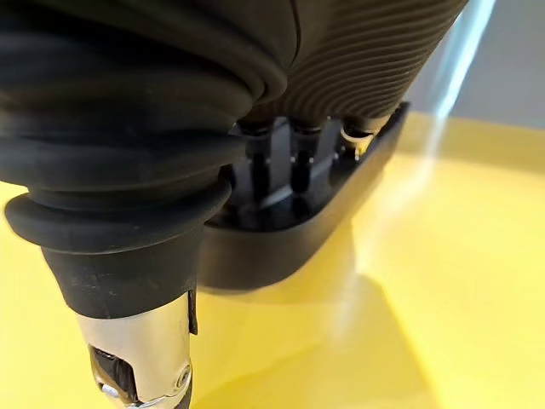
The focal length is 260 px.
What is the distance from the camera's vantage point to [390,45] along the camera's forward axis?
7.1 centimetres

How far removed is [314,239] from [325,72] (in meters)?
0.092

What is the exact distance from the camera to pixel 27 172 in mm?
44

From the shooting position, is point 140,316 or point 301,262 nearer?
point 140,316

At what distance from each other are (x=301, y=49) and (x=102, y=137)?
0.055m

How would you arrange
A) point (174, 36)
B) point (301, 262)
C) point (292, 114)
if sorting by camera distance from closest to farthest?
point (174, 36) → point (292, 114) → point (301, 262)

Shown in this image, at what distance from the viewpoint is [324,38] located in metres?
0.068

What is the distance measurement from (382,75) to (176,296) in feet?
0.300

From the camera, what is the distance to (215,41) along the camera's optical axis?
0.048 m

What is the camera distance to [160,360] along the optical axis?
7.5 cm

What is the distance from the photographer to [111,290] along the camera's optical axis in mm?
60

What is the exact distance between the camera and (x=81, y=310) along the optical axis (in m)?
0.062

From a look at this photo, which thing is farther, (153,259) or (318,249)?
(318,249)

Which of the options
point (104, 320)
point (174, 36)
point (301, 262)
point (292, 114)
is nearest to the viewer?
point (174, 36)

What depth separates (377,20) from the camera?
2.53 inches

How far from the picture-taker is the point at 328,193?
14.9cm

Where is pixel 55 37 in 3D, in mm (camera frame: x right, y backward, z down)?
(-32, -38, -27)

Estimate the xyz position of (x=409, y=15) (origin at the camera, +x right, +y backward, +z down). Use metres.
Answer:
(0.035, -0.063, -0.050)

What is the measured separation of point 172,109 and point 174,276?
0.134ft

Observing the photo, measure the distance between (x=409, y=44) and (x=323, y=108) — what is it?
3.3 cm

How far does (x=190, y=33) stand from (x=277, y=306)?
128mm

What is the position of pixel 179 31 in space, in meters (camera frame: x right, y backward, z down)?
(-0.015, -0.043, -0.031)

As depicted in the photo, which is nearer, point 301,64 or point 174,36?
point 174,36
